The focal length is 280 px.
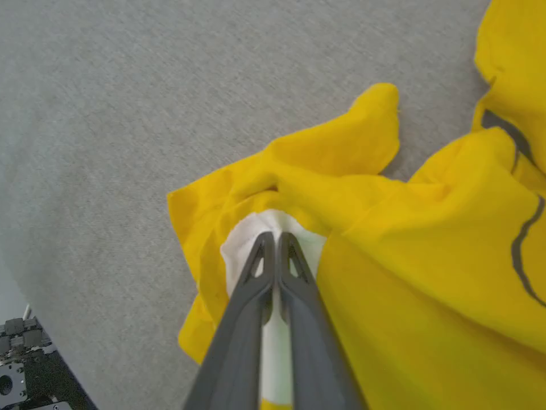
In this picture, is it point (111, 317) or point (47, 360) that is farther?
point (47, 360)

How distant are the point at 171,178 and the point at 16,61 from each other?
158mm

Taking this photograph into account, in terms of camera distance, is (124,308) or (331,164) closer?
(331,164)

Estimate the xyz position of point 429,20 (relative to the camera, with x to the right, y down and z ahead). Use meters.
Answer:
(0.082, -0.097, 0.143)

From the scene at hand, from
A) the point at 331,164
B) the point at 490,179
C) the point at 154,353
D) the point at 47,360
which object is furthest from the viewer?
the point at 47,360

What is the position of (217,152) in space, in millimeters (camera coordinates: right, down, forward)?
(-28, -27, 142)

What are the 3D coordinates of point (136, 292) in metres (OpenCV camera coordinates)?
(-0.070, 0.045, 0.145)

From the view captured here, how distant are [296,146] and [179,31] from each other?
115 millimetres

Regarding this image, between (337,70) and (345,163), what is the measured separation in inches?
2.28

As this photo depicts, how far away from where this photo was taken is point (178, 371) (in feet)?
0.446

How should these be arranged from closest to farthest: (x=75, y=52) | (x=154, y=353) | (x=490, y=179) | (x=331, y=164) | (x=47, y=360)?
1. (x=490, y=179)
2. (x=331, y=164)
3. (x=154, y=353)
4. (x=75, y=52)
5. (x=47, y=360)

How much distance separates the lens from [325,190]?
0.308 ft

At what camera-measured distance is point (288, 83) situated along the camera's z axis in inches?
5.61

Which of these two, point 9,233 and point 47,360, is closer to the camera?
point 9,233

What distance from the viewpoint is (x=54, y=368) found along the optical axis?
375 mm

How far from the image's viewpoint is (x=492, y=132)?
0.103m

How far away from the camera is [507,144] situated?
102 mm

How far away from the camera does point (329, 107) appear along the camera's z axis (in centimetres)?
13.6

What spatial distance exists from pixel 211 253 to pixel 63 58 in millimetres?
171

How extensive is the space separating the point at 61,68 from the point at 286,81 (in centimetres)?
14.7

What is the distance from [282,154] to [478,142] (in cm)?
6.9

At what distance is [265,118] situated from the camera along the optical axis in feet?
0.461

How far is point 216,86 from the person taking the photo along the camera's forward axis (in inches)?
5.85
